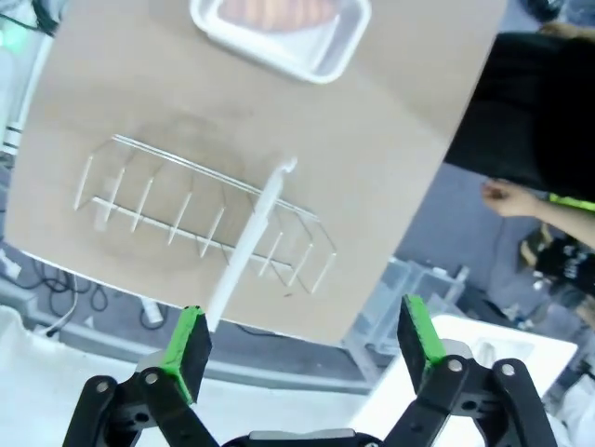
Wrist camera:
| lens-to-surface at (469, 301) distance | 1.83 metres |
| the surface at (268, 403) to the surface at (66, 254) dist | 1.47 metres |
| camera depth of the surface at (554, 264) | 1.74 metres |
| closer one (the surface at (447, 16), the surface at (164, 71)) | the surface at (164, 71) |
| range to the surface at (536, 250) | 1.87 metres |
| viewer distance to the surface at (268, 403) | 1.59 metres |
